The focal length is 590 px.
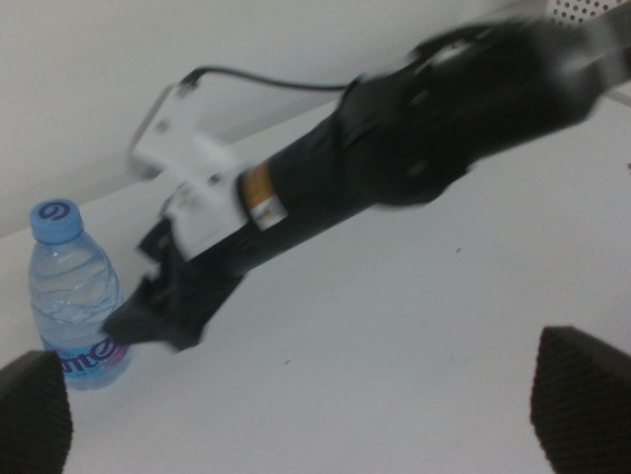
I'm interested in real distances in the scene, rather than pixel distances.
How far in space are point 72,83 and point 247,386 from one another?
14.21 inches

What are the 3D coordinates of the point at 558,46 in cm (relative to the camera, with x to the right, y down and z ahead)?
(9.9, -7.7, 25.0)

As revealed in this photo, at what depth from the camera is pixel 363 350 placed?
20.44 inches

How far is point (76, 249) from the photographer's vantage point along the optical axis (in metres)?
0.396

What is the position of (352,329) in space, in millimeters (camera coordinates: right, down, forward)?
(33, 83, 535)

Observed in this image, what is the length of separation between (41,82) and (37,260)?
0.265 meters

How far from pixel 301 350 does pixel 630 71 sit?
0.344 metres

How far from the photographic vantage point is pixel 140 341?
0.414 meters

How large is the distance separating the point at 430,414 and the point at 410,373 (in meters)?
0.038

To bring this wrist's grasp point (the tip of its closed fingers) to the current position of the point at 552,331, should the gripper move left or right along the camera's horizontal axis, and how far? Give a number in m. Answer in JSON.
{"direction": "right", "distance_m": 0.046}

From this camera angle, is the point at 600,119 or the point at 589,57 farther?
the point at 600,119

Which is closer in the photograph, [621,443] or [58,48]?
[621,443]

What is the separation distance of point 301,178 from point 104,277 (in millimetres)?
183

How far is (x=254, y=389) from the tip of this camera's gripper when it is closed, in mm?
386

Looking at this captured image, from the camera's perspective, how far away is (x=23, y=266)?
56.6 cm

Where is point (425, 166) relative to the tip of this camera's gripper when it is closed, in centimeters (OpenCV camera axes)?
(5.5, -6.3, 16.9)

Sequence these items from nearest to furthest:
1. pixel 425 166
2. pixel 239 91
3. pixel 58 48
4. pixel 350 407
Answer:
pixel 425 166
pixel 350 407
pixel 58 48
pixel 239 91

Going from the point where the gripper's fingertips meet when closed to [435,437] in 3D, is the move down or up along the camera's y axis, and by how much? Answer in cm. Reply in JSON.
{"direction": "down", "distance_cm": 12.5}

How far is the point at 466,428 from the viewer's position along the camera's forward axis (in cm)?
47.2

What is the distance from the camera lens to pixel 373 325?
538 millimetres

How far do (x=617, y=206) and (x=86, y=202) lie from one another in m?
0.607

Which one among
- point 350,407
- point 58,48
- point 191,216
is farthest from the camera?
point 58,48

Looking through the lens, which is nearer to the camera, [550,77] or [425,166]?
[550,77]

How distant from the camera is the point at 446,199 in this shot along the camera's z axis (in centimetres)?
67.5

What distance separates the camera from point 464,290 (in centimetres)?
57.6

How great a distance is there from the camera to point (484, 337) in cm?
53.5

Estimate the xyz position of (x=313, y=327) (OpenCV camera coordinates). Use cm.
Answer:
(-0.2, 8.1, 53.5)
